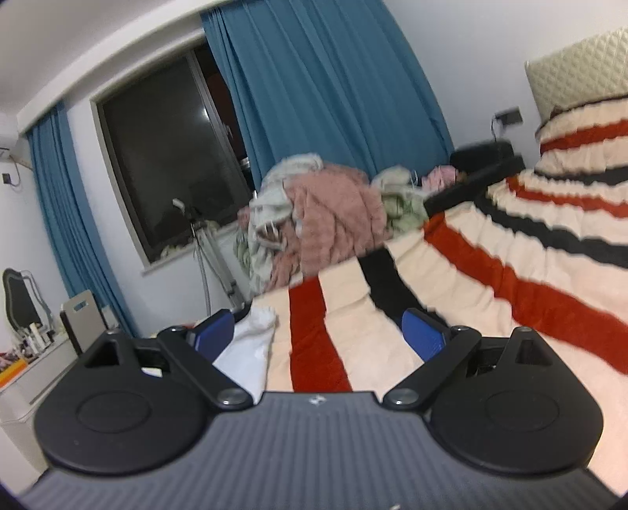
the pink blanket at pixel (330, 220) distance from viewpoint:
1.30m
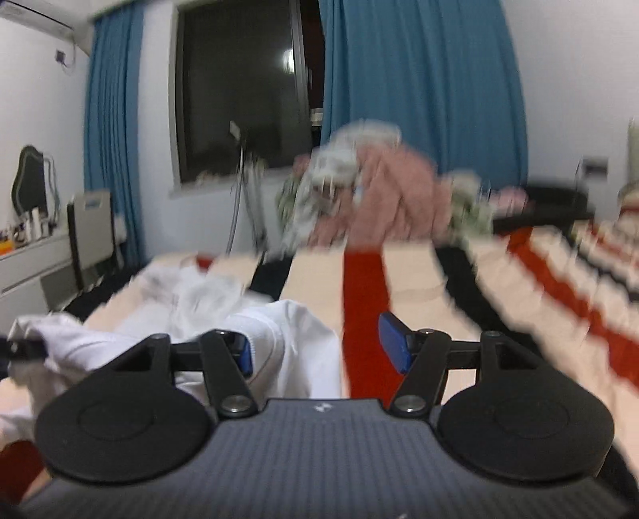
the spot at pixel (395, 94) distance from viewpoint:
1.60m
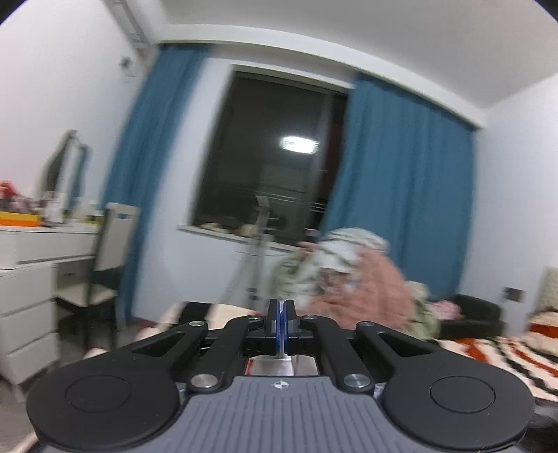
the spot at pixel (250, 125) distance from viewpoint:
1.97m
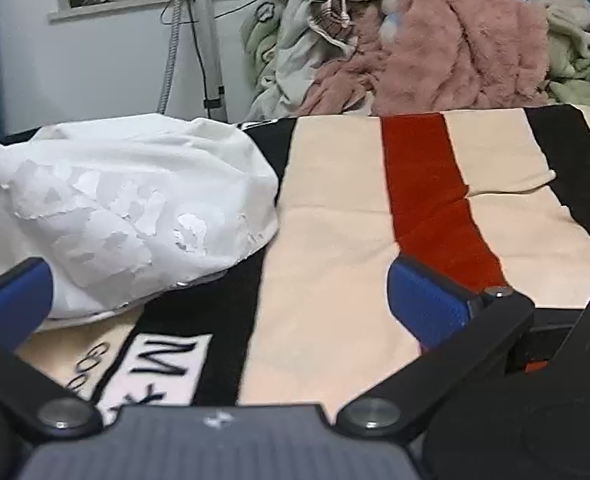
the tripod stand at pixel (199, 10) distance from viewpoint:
1.39m
